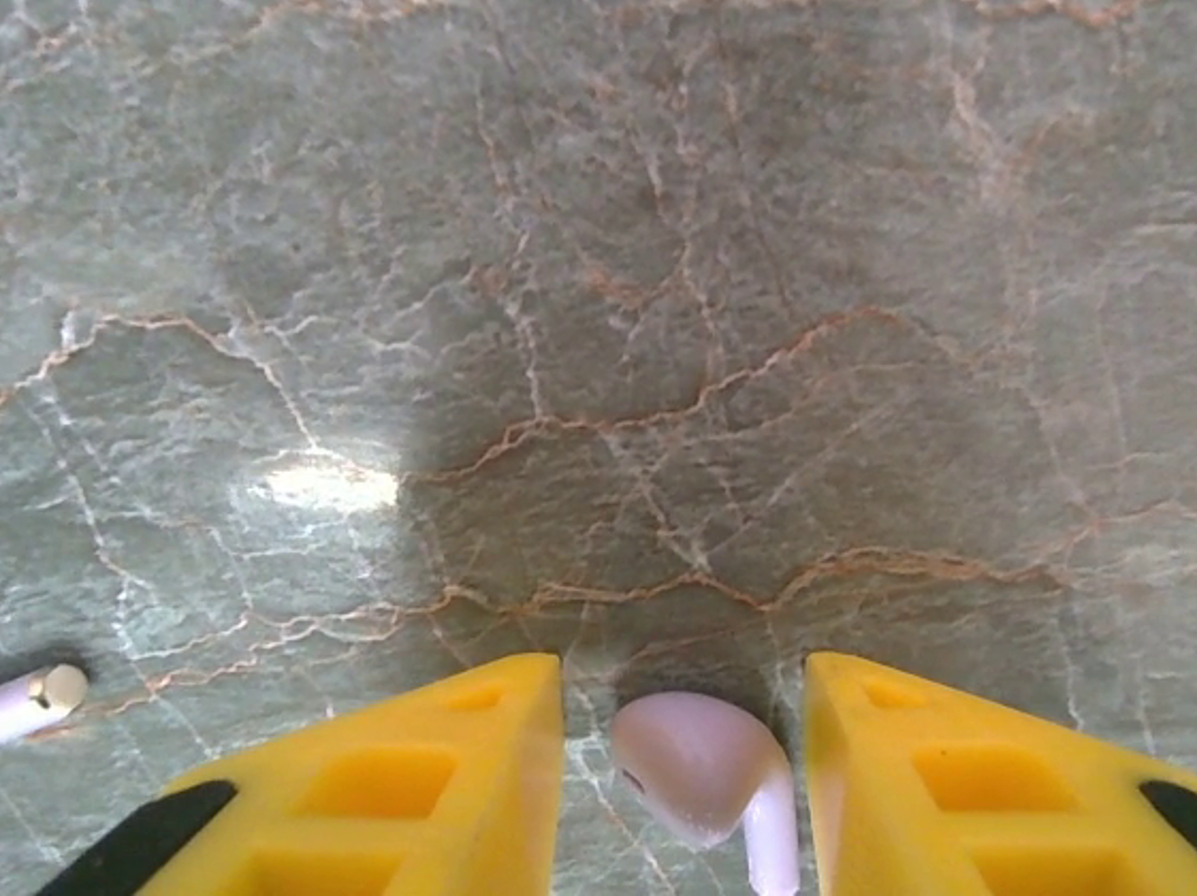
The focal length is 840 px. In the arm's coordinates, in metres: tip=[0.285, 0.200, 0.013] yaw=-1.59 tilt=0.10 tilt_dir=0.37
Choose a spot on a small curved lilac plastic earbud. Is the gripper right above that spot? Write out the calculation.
Small curved lilac plastic earbud: at (700, 764)
Spot straight below the gripper: (686, 690)
Offset right in the image ≈ 0.002 m
Offset up in the image ≈ -0.002 m
Image right, in the arm's axes = (cos(yaw), sin(yaw)) = (cos(-1.59), sin(-1.59)) = (-0.019, -1.000)
Image up, in the arm's axes = (-sin(yaw), cos(yaw)) = (1.000, -0.019)
Move = offset right · image right + offset up · image up = 0.002 · (-0.019, -1.000) + (-0.002) · (1.000, -0.019) = (-0.002, -0.002) m
Target = tip + move = (0.285, 0.200) + (-0.002, -0.002) = (0.283, 0.198) m
Distance to move = √((-0.002)² + (-0.002)²) = 0.003 m
Lined up (within 0.02 m)? 0.003 < 0.02, so yes
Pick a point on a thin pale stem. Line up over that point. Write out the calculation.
Thin pale stem: at (30, 696)
Spot straight below the gripper: (686, 690)
Offset right in the image ≈ -0.070 m
Offset up in the image ≈ 0.003 m
Image right, in the arm's axes = (cos(yaw), sin(yaw)) = (cos(-1.59), sin(-1.59)) = (-0.019, -1.000)
Image up, in the arm's axes = (-sin(yaw), cos(yaw)) = (1.000, -0.019)
Move = offset right · image right + offset up · image up = -0.070 · (-0.019, -1.000) + 0.003 · (1.000, -0.019) = (0.004, 0.070) m
Target = tip + move = (0.285, 0.200) + (0.004, 0.070) = (0.289, 0.270) m
Distance to move = √(0.004² + 0.070²) = 0.070 m
Lined up before moving (within 0.02 m)? 0.070 ≥ 0.02, so no
